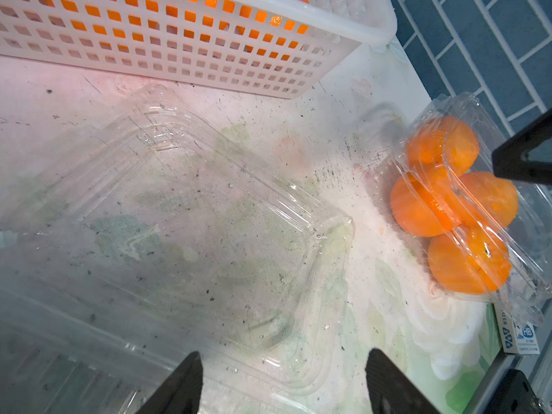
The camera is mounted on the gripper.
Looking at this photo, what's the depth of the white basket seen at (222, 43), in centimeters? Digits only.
17.8
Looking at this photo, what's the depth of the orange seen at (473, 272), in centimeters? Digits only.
23.4
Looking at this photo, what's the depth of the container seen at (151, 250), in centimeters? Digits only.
16.8
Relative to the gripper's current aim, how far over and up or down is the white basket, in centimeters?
left: 4.8 / up: 12.1
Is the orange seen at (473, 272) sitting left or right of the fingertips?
right
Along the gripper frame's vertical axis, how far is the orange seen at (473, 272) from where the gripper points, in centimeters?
down: 6.1
